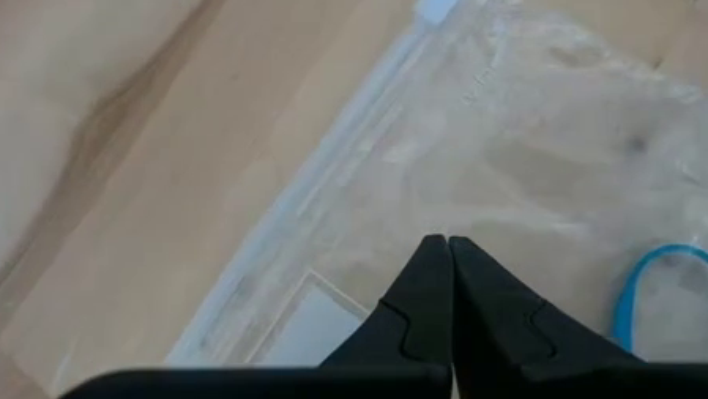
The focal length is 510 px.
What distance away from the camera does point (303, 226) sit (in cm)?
14.7

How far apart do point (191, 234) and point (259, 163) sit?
28 mm

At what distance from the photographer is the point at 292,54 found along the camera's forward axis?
0.519 feet

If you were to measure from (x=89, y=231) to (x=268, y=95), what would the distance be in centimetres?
6.6

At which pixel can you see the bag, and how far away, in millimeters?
(554, 183), 137 millimeters

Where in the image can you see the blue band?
[683, 302]

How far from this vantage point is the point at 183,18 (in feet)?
0.549

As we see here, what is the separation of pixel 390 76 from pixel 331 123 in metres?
0.023

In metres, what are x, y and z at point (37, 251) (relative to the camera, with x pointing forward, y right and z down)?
(0.159, -0.093, 0.015)

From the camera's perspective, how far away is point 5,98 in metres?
0.172

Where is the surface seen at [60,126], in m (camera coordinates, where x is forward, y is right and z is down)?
(0.166, -0.091, -0.023)

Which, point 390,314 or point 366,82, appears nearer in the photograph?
point 390,314

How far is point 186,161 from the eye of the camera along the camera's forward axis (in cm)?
15.7

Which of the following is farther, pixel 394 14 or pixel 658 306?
pixel 394 14

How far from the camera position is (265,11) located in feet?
0.535

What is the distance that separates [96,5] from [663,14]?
0.592 feet

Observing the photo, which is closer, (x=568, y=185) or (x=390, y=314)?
(x=390, y=314)

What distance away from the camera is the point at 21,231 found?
16.1 cm

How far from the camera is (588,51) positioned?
143 mm
